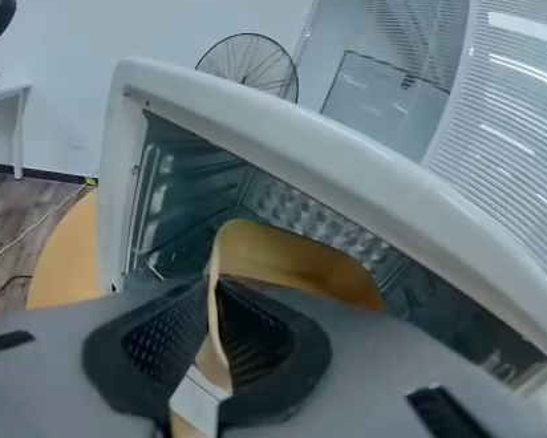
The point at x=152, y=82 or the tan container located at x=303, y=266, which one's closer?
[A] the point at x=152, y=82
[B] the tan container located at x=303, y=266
[A] the point at x=152, y=82
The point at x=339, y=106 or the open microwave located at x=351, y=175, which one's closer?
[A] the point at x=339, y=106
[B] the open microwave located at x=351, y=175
[B] the open microwave located at x=351, y=175
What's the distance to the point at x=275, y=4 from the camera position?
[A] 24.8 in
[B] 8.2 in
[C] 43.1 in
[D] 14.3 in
[C] 43.1 in
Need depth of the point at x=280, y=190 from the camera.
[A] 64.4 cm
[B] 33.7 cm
[B] 33.7 cm
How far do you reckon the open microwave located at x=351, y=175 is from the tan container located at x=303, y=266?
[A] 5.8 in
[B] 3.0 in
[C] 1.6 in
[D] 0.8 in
[A] 5.8 in
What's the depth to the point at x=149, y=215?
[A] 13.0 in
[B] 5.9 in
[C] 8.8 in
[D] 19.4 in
[B] 5.9 in
